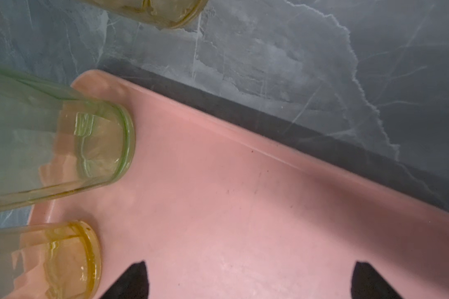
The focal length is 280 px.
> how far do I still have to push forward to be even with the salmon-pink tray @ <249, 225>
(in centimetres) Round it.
That'd be 5cm.
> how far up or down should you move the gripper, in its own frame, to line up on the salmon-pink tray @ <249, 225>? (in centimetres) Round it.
The gripper should go 4cm down.
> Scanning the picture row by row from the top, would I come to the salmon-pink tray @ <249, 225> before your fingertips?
Yes.
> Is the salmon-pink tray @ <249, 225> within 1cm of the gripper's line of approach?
no
